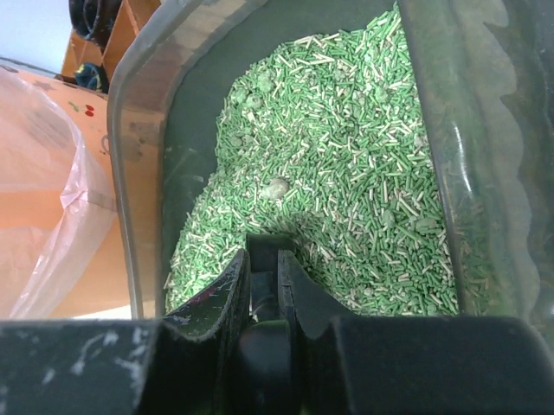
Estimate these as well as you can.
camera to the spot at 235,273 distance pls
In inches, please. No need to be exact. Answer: Around 4 inches
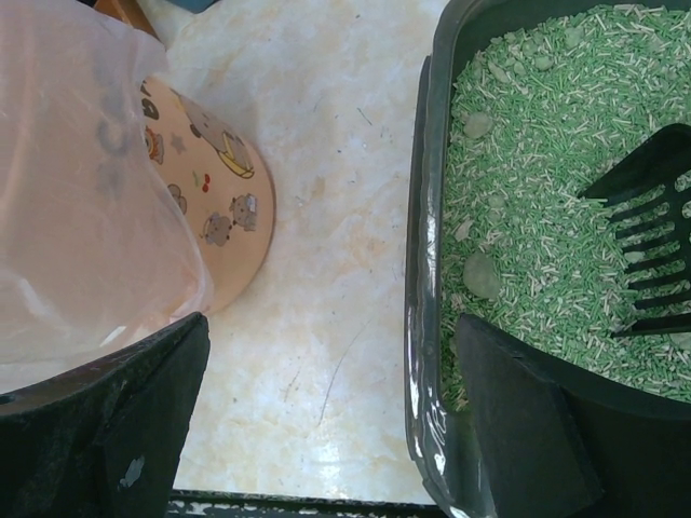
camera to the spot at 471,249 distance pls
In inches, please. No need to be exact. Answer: Around 12 inches
